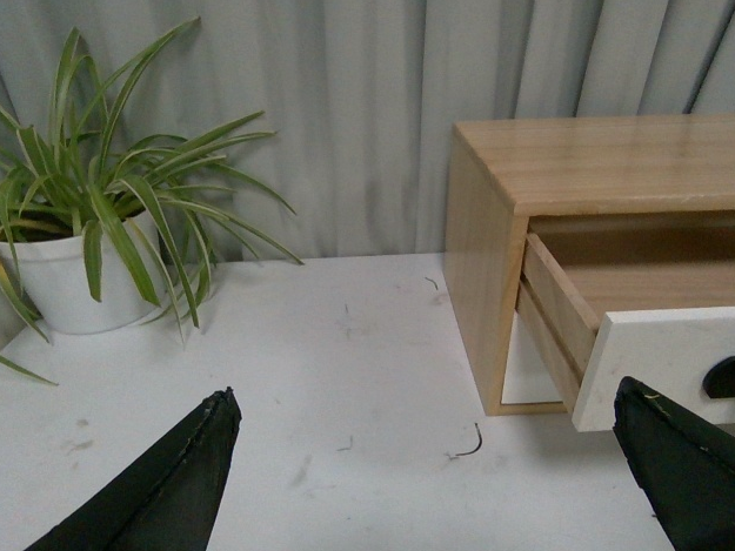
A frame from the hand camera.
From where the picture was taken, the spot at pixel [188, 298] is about 54 cm away.
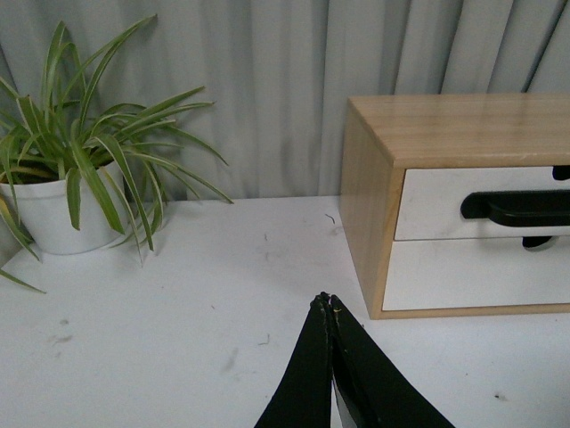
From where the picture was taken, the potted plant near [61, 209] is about 49 cm away.
